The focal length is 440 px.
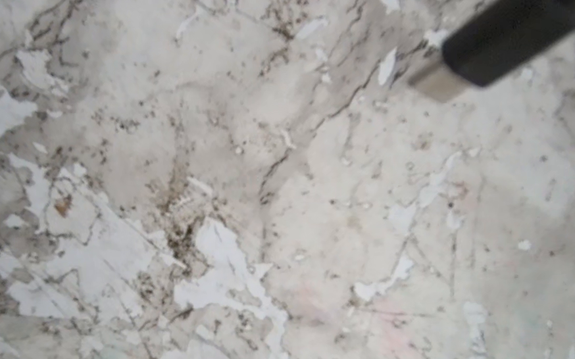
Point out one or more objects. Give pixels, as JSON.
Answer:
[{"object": "black cable plug", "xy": [508, 38]}]

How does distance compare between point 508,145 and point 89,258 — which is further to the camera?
point 508,145

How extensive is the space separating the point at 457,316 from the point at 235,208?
0.066 metres

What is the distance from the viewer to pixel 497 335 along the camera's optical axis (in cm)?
13.5

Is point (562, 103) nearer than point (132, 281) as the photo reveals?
No

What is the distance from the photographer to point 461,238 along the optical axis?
0.141 m

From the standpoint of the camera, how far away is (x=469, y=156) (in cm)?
15.1

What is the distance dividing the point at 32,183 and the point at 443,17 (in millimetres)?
133

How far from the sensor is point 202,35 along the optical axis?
136 millimetres

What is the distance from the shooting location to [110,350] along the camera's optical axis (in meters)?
0.099

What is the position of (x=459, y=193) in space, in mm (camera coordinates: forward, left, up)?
(146, -46, -5)

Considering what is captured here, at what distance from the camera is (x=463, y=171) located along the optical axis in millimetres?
149

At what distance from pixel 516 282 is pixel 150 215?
104 mm

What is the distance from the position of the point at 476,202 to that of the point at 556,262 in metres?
0.028

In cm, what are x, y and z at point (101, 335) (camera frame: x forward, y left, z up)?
(9.9, 4.6, -3.6)

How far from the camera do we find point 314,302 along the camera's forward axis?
0.121 meters

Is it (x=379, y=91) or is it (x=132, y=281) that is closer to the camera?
(x=132, y=281)

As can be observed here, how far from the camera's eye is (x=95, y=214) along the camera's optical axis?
108 millimetres
